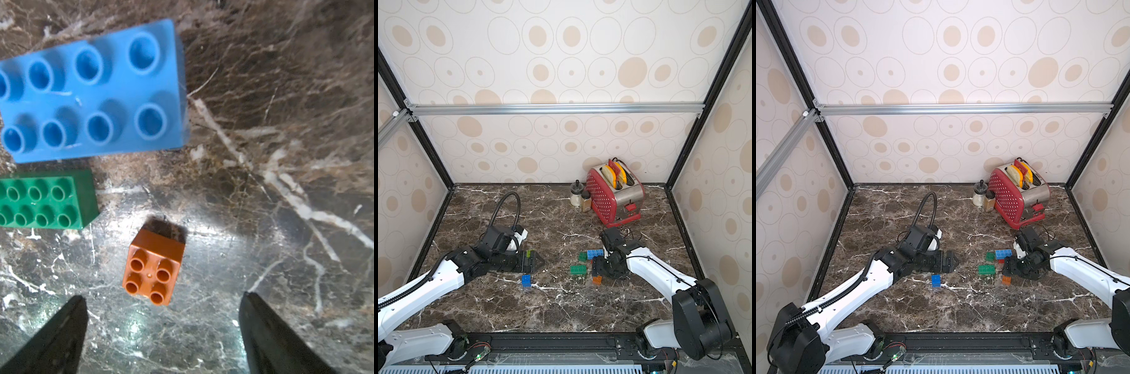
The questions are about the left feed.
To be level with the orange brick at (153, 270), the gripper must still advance 2.9cm.
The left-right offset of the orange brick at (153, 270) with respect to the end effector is 0.7cm to the left.
